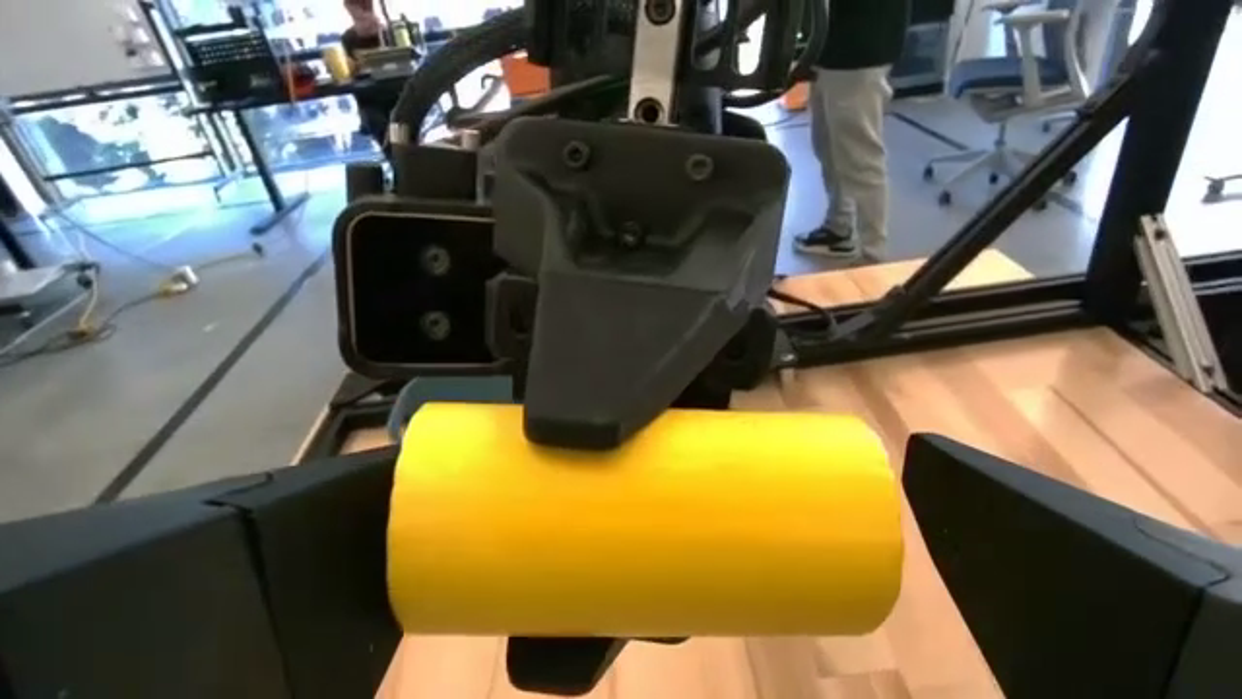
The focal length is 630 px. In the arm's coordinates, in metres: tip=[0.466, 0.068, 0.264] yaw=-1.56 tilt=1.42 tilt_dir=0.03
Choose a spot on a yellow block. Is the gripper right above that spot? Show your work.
Yellow block: at (719, 531)
Where the gripper would land: (685, 465)
Offset right in the image: about 0.004 m
Offset up in the image: about -0.032 m
Image right, in the arm's axes = (cos(yaw), sin(yaw)) = (cos(-1.56), sin(-1.56)) = (0.011, -1.000)
Image up, in the arm's axes = (-sin(yaw), cos(yaw)) = (1.000, 0.011)
Move = offset right * image right + offset up * image up = 0.004 * (0.011, -1.000) + (-0.032) * (1.000, 0.011) = (-0.032, -0.004) m
Target = tip + move = (0.466, 0.068) + (-0.032, -0.004) = (0.434, 0.064) m
Length of the move = sqrt((-0.032)^2 + (-0.004)^2) = 0.032 m
Lined up (within 0.02 m)? 0.032 >= 0.02, so no
